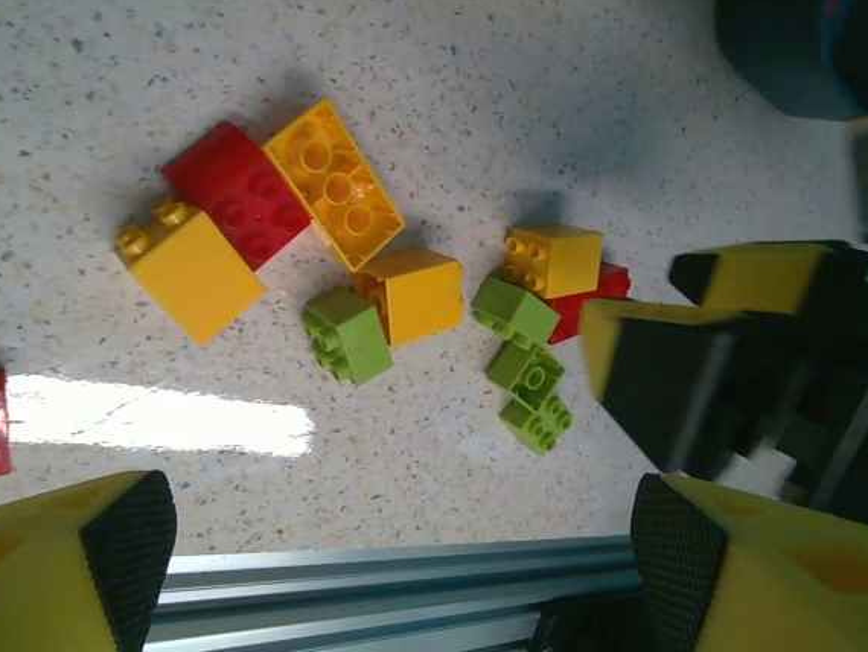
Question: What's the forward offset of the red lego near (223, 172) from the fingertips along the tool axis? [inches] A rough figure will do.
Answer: 5 inches.

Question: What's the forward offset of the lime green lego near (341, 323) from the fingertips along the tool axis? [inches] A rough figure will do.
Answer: 5 inches.

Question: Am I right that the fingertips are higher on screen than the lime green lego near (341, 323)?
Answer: No.

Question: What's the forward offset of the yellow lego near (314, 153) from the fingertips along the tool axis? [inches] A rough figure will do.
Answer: 6 inches.

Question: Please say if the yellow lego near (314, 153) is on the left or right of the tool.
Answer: Left.

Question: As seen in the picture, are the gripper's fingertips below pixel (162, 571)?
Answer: No.

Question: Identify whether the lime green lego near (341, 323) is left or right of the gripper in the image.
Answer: Left.

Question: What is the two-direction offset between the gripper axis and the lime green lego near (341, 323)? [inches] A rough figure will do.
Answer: Left by 1 inch; down by 2 inches.

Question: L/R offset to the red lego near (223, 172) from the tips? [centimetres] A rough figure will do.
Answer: Left by 7 centimetres.

